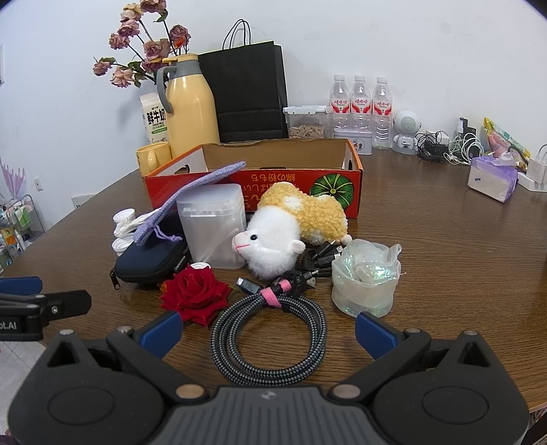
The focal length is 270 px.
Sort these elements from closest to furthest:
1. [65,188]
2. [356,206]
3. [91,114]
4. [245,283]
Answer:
[245,283] → [356,206] → [91,114] → [65,188]

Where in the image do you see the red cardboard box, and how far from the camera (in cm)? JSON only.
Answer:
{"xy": [353, 178], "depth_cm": 32.9}

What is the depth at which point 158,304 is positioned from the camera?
0.779 feet

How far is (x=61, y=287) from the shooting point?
26.7 centimetres

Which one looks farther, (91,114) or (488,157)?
(91,114)

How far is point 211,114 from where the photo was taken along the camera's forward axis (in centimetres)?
65.7

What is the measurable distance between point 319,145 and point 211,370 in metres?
0.473

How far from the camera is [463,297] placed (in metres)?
0.208

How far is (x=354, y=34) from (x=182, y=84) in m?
0.517

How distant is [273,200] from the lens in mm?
276

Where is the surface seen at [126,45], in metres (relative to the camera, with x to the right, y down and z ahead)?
(-0.448, -0.571, 0.602)

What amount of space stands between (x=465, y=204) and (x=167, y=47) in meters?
0.812

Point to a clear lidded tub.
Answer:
[306, 122]

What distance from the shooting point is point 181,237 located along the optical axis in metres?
0.274

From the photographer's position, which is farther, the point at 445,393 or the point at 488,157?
the point at 488,157

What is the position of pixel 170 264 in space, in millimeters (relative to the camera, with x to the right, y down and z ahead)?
(-103, 41, 252)

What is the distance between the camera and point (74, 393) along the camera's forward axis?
39 mm

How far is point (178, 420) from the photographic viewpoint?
40 mm

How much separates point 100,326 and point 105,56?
112.4 cm
